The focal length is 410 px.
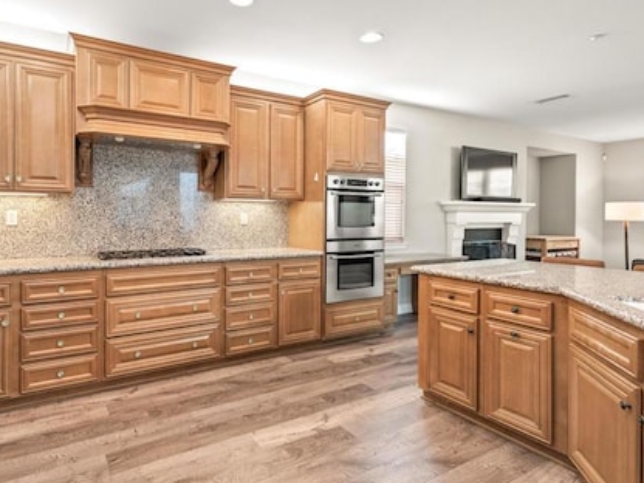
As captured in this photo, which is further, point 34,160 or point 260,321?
point 260,321

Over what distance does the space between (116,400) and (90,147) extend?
1.90 metres

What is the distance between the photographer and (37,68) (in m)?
2.65

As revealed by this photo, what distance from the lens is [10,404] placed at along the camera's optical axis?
8.13 ft

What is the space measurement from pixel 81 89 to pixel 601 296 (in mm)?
3347

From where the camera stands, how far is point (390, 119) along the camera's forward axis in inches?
211

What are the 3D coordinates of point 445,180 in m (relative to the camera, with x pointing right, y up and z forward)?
(1.63, 0.85, 5.97)

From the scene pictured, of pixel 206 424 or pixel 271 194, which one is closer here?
pixel 206 424

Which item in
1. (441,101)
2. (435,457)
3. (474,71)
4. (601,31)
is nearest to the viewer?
(435,457)

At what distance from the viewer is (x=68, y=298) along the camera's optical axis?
104 inches

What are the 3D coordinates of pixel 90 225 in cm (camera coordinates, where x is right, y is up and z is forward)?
(-194, 14, 320)

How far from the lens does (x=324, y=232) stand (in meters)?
4.04

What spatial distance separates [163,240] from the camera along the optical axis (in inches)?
141

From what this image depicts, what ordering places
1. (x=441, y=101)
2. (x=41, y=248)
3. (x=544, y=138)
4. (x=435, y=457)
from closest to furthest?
(x=435, y=457) < (x=41, y=248) < (x=441, y=101) < (x=544, y=138)

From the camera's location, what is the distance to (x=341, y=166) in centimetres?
411

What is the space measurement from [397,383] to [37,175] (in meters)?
3.08

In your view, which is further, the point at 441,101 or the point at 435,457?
the point at 441,101

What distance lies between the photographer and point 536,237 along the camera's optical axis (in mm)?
7656

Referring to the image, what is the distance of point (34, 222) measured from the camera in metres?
2.94

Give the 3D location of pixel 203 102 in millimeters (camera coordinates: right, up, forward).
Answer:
(-1004, 1158, 3304)

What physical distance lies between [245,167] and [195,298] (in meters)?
1.29

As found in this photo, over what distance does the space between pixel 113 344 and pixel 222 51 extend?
2.66m

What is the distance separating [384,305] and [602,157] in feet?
21.0
